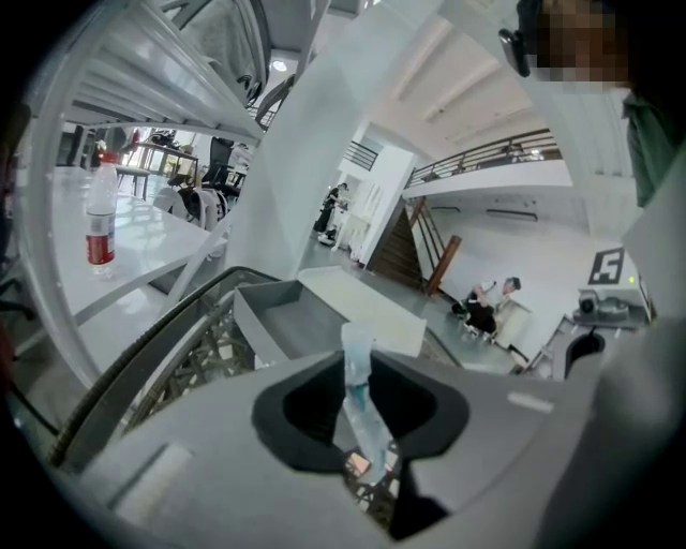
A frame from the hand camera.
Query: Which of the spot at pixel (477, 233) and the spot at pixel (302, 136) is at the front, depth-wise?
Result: The spot at pixel (302, 136)
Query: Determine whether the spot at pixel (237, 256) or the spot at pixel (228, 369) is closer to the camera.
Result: The spot at pixel (228, 369)
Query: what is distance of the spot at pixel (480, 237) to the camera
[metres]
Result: 3.33m
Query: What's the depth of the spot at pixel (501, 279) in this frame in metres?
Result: 2.72m
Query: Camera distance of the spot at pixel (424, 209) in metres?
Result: 4.52m
